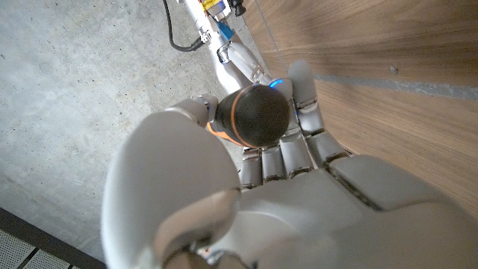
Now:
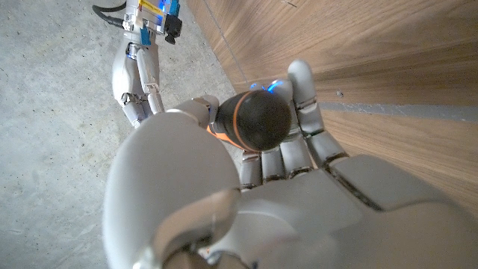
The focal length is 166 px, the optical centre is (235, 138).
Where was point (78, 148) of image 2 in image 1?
[117, 116]
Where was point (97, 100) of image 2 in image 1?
[130, 71]
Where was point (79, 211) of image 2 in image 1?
hidden
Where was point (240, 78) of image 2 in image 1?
[269, 45]
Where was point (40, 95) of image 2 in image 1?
[82, 66]
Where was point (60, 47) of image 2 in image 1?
[93, 17]
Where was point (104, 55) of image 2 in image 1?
[133, 24]
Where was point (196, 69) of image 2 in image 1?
hidden
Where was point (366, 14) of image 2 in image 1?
out of view
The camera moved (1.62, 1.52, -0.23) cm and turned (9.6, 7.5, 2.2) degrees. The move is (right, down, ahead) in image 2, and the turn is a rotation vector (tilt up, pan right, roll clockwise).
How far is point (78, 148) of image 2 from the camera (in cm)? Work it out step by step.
Match in image 1: (117, 116)
Lens distortion: small
Corrected for the turn = (117, 116) rotated by (-9.6, -7.5, -2.2) degrees = (81, 149)
Disparity in x = 81 − 78 = 3 px, too small to triangulate
Depth ≈ 75.2 cm
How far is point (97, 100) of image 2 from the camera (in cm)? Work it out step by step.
Match in image 1: (130, 71)
Lens distortion: small, but non-square pixels can throw off triangulation
Depth ≈ 73.7 cm
